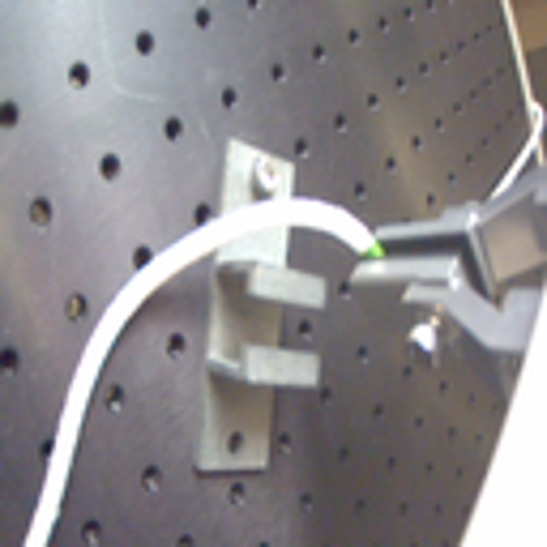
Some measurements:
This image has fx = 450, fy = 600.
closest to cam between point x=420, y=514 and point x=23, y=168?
point x=23, y=168
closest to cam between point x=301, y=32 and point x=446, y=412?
point x=301, y=32
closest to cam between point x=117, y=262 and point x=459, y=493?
point x=117, y=262
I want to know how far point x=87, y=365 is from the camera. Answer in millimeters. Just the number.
127
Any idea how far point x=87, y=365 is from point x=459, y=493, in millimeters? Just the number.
234
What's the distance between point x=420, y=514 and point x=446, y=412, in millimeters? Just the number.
48
